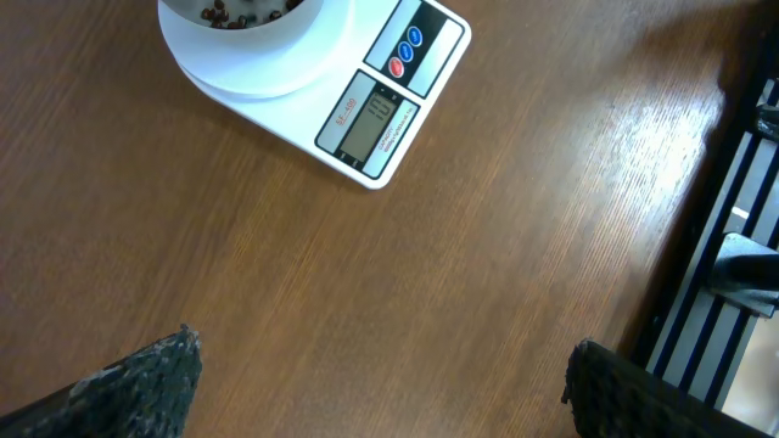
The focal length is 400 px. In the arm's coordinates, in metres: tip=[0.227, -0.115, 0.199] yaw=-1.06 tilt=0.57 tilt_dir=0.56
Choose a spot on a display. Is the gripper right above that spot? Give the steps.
Display: pixel (369, 118)
Going straight down, the gripper lands at: (397, 294)
Gap right in the image ≈ -0.022 m
Gap up in the image ≈ 0.131 m
Image right, in the arm's axes = (cos(yaw), sin(yaw)) = (cos(-1.06), sin(-1.06)) = (0.489, -0.872)
Image up, in the arm's axes = (-sin(yaw), cos(yaw)) = (0.872, 0.489)
Move = gap right * image right + gap up * image up = -0.022 * (0.489, -0.872) + 0.131 * (0.872, 0.489) = (0.103, 0.083) m
Goal = tip + move = (0.227, -0.115) + (0.103, 0.083) = (0.330, -0.032) m
Distance to move = sqrt(0.103^2 + 0.083^2) = 0.132 m
Lined up (within 0.02 m)? 0.132 >= 0.02, so no
